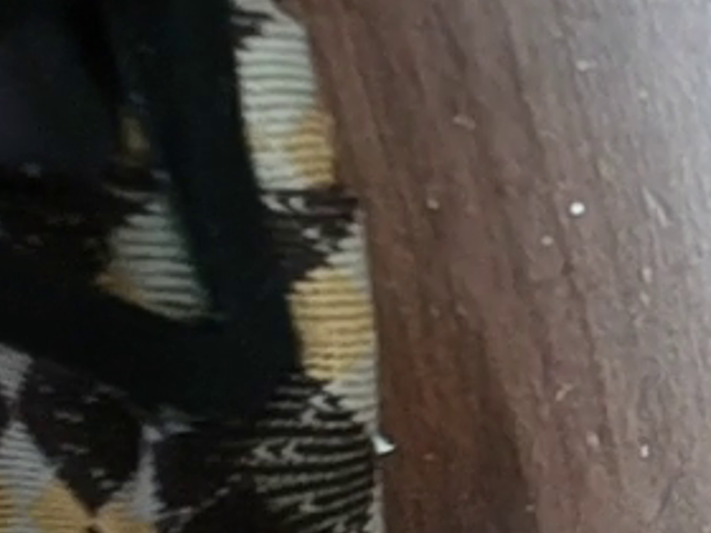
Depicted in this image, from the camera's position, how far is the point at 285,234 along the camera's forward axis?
114mm

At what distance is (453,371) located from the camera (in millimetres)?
130

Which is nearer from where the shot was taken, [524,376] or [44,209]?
[44,209]

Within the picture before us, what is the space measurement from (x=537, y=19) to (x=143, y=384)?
0.075m

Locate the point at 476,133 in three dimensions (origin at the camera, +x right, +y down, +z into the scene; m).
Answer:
(0.018, -0.019, 0.123)

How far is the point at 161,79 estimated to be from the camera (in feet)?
0.299

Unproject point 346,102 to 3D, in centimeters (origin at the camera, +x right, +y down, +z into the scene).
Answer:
(-0.1, -2.4, 12.6)

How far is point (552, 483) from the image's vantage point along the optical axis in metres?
0.130

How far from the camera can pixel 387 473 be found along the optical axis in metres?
0.135

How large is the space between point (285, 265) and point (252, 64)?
0.027m

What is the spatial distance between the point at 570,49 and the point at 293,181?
44 mm

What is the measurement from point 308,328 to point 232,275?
1.6 centimetres

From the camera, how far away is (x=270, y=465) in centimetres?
11.1

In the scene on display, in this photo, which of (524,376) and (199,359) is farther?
(524,376)

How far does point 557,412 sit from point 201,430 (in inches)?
2.12

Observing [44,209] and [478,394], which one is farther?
[478,394]

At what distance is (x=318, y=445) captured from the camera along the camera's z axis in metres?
0.116

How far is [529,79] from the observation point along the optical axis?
0.121 metres

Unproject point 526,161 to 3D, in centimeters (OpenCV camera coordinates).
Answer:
(2.5, -1.5, 12.3)

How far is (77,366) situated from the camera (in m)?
0.089
